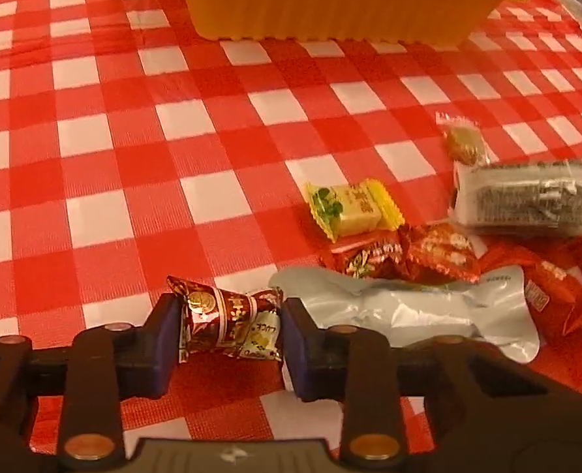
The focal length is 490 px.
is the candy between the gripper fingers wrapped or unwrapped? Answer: still wrapped
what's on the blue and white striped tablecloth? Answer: it's red and white checked, with candies and snack packets on it
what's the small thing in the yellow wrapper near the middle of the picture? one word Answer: candy
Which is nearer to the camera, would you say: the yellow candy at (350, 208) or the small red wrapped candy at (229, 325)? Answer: It's the small red wrapped candy.
